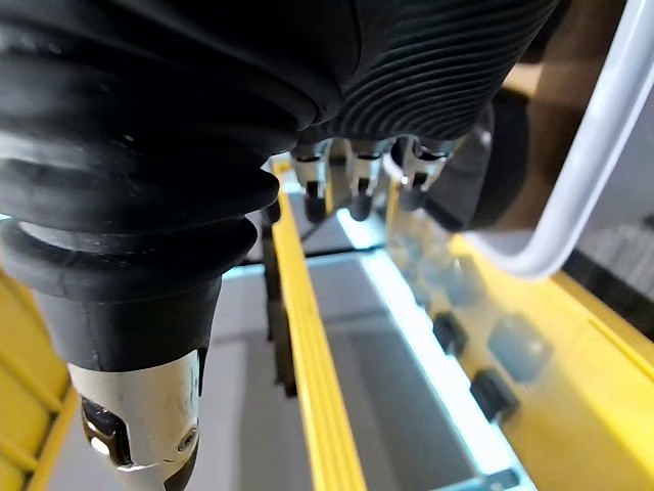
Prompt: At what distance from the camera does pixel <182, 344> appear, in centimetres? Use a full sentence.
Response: Relative to the camera, pixel <182, 344> sits at a depth of 6.9 centimetres.

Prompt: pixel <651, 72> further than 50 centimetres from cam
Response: No.

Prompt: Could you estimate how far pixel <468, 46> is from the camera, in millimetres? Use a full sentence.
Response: Measured from the camera, pixel <468, 46> is 66 millimetres away.

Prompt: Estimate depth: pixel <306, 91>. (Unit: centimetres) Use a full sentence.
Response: Pixel <306, 91> is at a depth of 6.1 centimetres.

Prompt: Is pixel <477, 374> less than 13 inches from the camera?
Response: No.

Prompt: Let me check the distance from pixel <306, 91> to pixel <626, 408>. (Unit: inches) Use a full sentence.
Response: In the real scene, pixel <306, 91> and pixel <626, 408> are separated by 26.3 inches, point to point.

